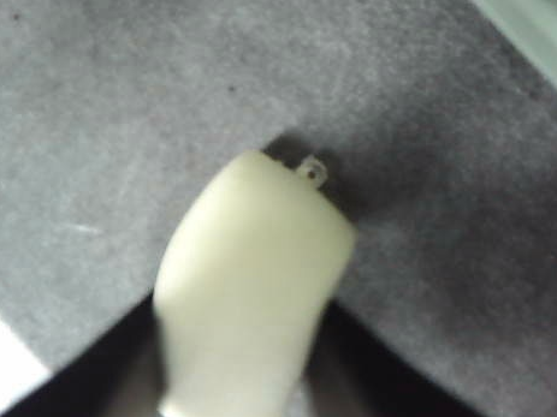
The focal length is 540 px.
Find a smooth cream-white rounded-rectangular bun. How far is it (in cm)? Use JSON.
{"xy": [260, 250], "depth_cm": 10.0}
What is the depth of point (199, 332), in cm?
9.8
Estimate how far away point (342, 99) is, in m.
0.124
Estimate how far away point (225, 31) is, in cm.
12.8
